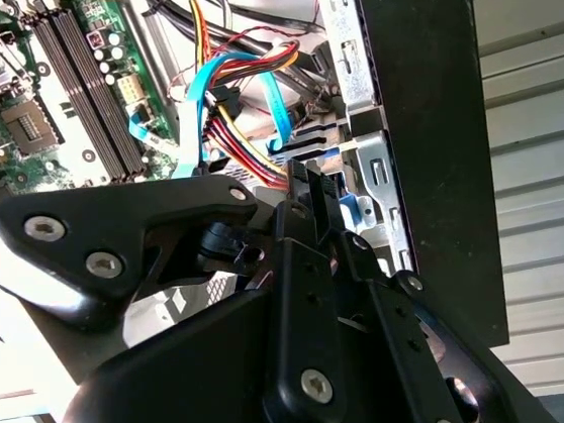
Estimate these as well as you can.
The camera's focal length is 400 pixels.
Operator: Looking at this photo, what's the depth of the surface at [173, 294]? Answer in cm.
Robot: roughly 23.1 cm
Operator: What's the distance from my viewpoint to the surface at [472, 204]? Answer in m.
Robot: roughly 0.163 m
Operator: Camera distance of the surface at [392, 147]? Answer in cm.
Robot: roughly 15.6 cm
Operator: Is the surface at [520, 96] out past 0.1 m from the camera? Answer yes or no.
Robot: yes
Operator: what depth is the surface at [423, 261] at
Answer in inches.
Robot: roughly 6.9 in
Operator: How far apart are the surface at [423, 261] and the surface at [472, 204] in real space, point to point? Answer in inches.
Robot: roughly 1.3 in
